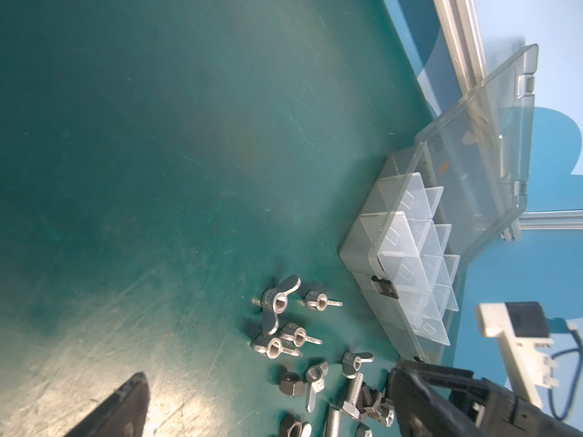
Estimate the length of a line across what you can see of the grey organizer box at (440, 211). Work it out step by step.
True span ≈ 41.4 cm
Opposite edges: (379, 322), (534, 45)
Apparent span = sqrt((534 - 379)^2 + (322 - 45)^2) = 317 px
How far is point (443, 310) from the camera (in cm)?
38.7
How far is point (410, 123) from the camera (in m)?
0.41
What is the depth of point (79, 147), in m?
0.13
